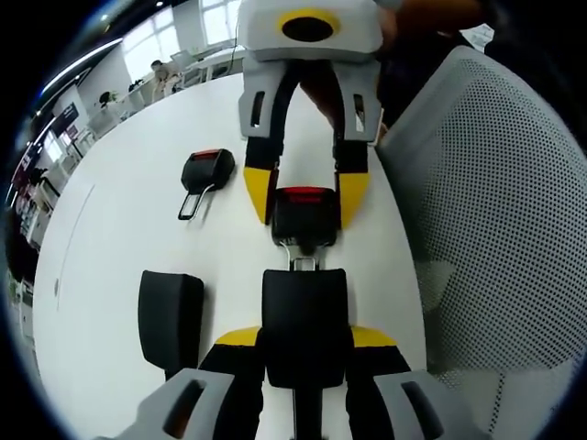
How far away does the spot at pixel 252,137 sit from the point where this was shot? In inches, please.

Approximately 5.1 inches.

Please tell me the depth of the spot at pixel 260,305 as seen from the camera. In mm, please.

It's about 134 millimeters away.

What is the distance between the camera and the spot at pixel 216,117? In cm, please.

Close to 26.5 centimeters.

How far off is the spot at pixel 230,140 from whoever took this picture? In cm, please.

The depth is 22.6 centimeters.

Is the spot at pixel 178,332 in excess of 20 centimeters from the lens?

No

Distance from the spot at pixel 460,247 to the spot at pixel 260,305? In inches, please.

6.6 inches

